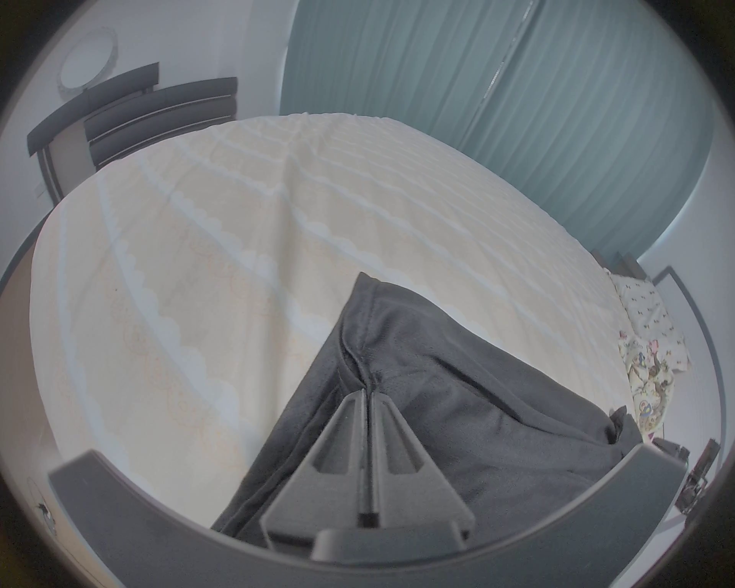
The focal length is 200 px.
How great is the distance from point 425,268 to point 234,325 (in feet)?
0.538

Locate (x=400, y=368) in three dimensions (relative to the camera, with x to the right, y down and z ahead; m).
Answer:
(0.020, 0.046, 0.117)

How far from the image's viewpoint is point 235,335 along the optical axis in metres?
0.104

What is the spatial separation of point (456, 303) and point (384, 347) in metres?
0.091

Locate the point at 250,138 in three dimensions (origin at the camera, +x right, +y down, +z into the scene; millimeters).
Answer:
(-222, -299, 285)

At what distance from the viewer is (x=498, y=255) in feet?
0.834

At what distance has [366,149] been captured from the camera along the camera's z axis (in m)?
0.367

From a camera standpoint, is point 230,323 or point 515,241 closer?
point 230,323

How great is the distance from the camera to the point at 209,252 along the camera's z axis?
129 millimetres

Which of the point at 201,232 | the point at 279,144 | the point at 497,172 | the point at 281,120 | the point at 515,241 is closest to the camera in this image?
the point at 201,232

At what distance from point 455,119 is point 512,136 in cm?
37.7

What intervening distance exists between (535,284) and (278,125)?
607 mm

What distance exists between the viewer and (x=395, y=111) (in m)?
1.080

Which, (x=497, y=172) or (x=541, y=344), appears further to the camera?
(x=497, y=172)

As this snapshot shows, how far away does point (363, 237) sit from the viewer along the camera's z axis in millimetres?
187

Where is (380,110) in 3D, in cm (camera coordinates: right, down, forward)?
(9.8, -132.8, 111.7)

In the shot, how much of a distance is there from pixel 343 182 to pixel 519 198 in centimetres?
80.4

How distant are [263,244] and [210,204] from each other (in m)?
0.092

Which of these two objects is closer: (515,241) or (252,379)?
(252,379)

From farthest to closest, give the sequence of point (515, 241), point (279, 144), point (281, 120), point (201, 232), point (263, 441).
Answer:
point (281, 120) > point (515, 241) > point (279, 144) > point (201, 232) > point (263, 441)

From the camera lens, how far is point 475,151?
103.1 cm

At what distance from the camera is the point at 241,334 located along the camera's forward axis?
0.347ft

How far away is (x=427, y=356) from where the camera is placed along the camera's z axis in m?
0.126
